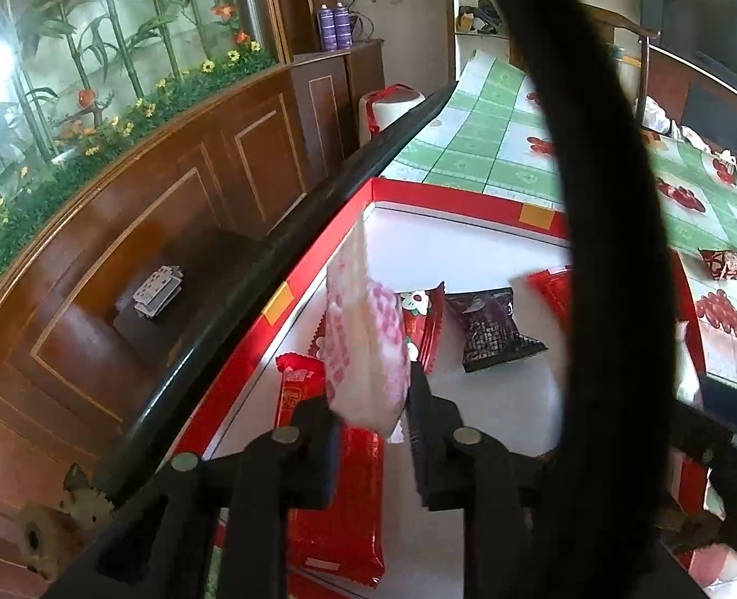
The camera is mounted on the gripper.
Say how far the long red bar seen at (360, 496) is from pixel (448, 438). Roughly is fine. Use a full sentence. A string stretched from the long red bar seen at (360, 496) to pixel (448, 438) would measure 74 mm.
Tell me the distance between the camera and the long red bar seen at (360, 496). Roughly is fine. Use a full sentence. From the lens, the long red bar seen at (360, 496) is about 126 mm away.
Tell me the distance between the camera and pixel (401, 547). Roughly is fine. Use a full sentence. The z-distance from the camera to pixel (401, 547) is 118 mm.
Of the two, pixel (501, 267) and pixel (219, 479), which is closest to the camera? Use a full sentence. Of pixel (219, 479) and pixel (501, 267), the one nearer the lens is pixel (219, 479).
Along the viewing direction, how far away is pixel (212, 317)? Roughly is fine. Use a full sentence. Pixel (212, 317) appears at a camera distance of 212 mm.
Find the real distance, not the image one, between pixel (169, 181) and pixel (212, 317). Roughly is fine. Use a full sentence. The Euclidean distance from pixel (169, 181) to pixel (212, 317) measures 745 mm.
